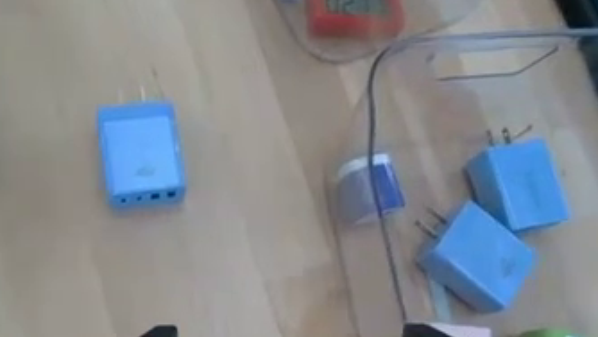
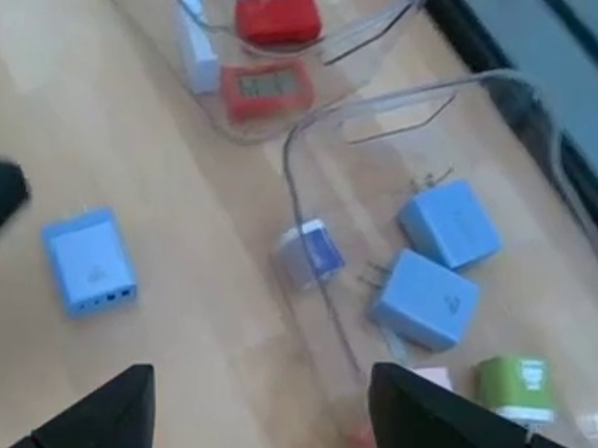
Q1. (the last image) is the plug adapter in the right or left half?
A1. left

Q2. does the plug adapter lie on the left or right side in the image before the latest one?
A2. left

